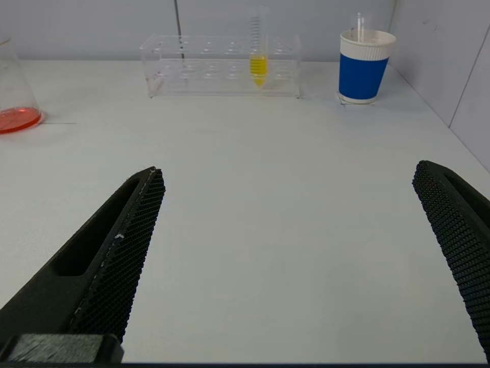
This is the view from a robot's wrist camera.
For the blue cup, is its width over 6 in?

Nope.

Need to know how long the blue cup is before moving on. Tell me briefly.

Approximately 4.2 in.

